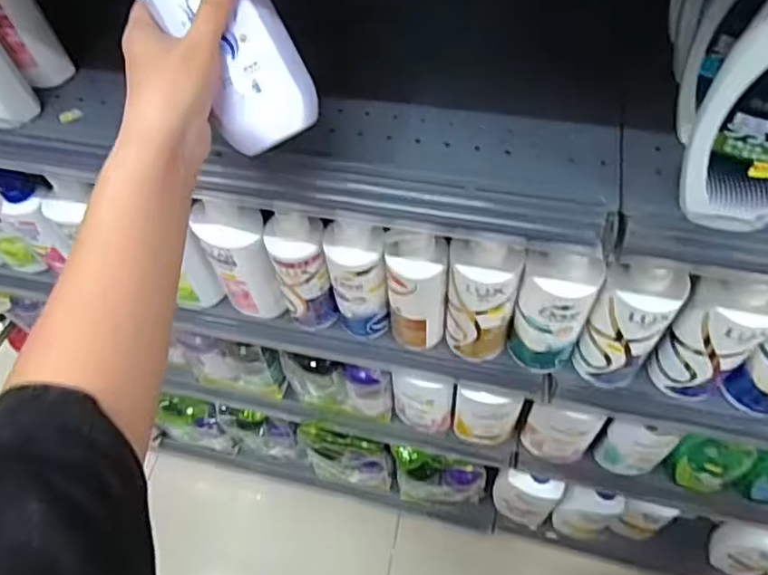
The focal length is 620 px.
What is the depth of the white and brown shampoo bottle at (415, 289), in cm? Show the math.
Edge pixels: (415, 230), (415, 350)
Real size ≈ 13.3 cm
Size in pixels = 350 − 230 = 120 px
Depth = focal length × real size / size in pixels = 620 × 13.3 / 120 = 68.7 cm
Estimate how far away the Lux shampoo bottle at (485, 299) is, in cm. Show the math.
Edge pixels: (486, 240), (475, 361)
Real size ≈ 13.4 cm
Size in pixels = √((486 − 475)² + (361 − 240)²) = 121 px
Depth = focal length × real size / size in pixels = 620 × 13.4 / 121 = 68.7 cm
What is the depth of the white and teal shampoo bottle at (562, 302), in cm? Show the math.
Edge pixels: (568, 252), (543, 371)
Real size ≈ 13.0 cm
Size in pixels = √((568 − 543)² + (371 − 252)²) = 122 px
Depth = focal length × real size / size in pixels = 620 × 13.0 / 122 = 66.1 cm
